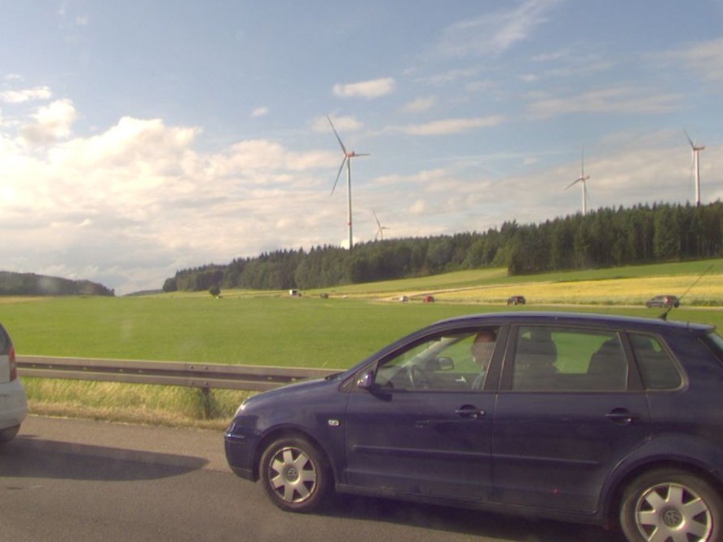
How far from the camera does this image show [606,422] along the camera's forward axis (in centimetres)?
508

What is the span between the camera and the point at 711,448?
486 centimetres

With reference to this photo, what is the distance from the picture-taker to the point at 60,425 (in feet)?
31.6

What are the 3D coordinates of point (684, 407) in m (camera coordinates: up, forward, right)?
(-0.76, 4.93, 1.81)

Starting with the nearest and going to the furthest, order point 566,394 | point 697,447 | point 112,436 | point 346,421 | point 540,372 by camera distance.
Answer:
point 697,447 < point 346,421 < point 566,394 < point 540,372 < point 112,436

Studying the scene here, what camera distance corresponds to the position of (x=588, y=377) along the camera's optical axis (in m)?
6.32

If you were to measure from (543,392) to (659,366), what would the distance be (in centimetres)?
76

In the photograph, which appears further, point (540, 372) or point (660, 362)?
point (540, 372)

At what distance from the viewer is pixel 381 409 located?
5.55m

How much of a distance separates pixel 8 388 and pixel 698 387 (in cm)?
621

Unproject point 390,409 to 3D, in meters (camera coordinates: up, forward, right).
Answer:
(-0.91, 5.53, 0.18)

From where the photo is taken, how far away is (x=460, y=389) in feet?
22.5

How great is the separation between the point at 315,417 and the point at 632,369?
2060 millimetres

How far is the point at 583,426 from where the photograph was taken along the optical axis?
5.08 meters

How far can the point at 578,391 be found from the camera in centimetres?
595

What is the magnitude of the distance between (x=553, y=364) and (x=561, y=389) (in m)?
0.28

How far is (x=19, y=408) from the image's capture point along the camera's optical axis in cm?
786

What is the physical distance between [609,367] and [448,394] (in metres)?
1.32

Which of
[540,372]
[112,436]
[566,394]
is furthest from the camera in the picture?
[112,436]

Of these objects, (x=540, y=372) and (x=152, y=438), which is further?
(x=152, y=438)

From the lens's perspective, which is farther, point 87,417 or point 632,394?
point 87,417

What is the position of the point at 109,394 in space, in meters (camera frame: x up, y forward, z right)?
(-2.20, 14.29, -4.67)

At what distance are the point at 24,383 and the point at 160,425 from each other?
84.6 inches
